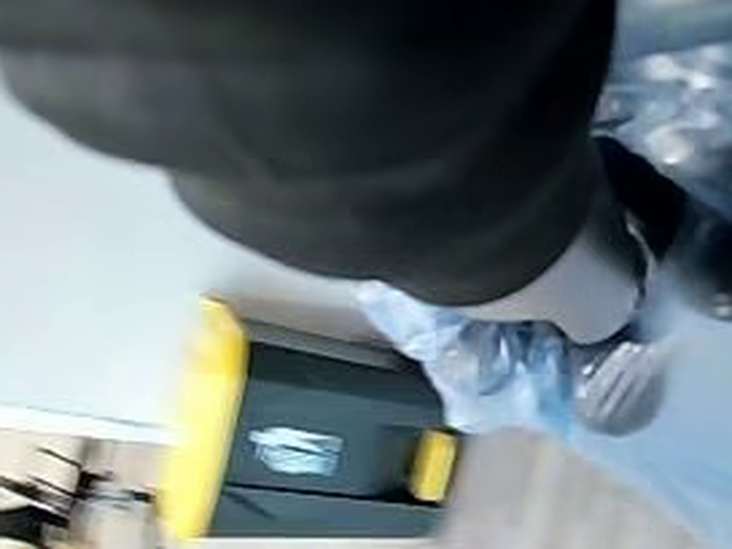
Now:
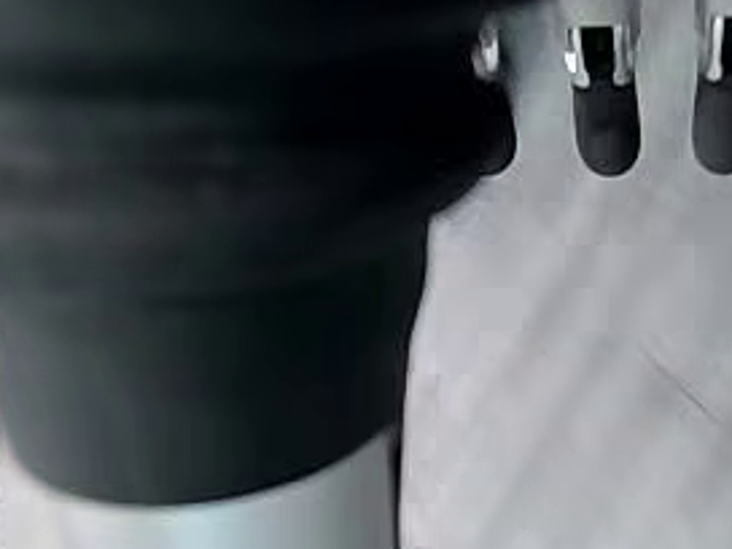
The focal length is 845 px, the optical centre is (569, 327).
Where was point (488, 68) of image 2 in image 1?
on the gripper
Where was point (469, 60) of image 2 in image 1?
on the gripper
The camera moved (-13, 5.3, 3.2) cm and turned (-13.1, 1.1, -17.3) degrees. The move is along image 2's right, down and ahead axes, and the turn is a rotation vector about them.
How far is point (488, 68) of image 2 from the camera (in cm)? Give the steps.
Match in image 1: it moves with the camera, so can't triangulate
Depth by eye ≈ 7.2 cm
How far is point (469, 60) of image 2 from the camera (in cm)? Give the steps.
Match in image 1: it moves with the camera, so can't triangulate
Depth by eye ≈ 6.5 cm
